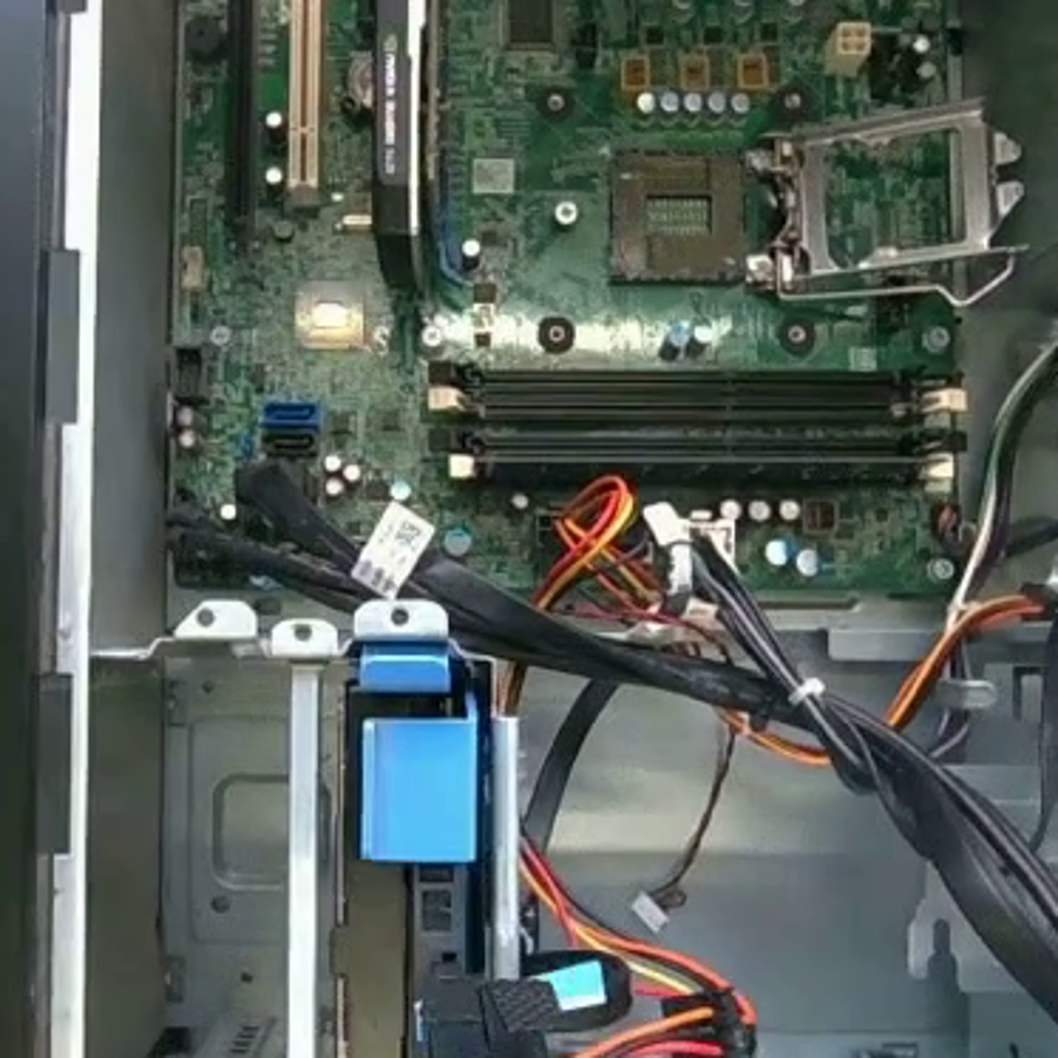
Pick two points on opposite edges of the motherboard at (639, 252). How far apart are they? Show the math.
True span ≈ 22.9 cm
Edge pixels: (177, 252), (926, 252)
Apparent span = 926 - 177 = 749 px
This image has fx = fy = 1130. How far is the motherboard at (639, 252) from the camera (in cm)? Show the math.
Depth = focal length * true span / apparent span = 1130 * 22.9 / 749 = 34.5 cm
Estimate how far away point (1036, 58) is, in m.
0.315
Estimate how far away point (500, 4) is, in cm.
36.0
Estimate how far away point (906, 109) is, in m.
0.351
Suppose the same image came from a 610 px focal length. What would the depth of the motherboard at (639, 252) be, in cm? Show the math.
Depth = focal length * true span / apparent span = 610 * 22.9 / 749 = 18.7 cm
